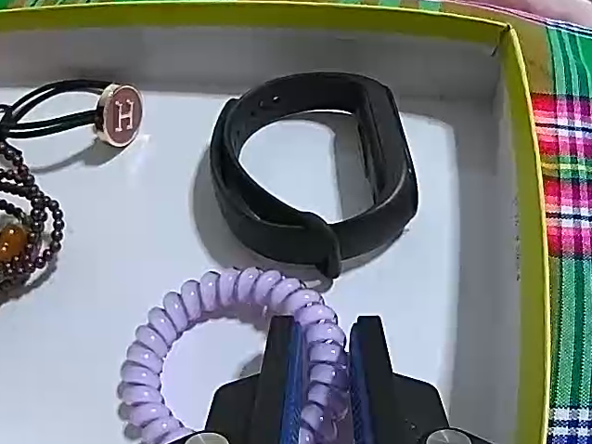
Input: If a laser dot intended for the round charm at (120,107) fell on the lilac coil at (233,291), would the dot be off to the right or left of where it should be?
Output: right
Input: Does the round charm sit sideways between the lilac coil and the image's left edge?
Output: yes
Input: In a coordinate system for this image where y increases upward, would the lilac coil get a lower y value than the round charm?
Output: yes
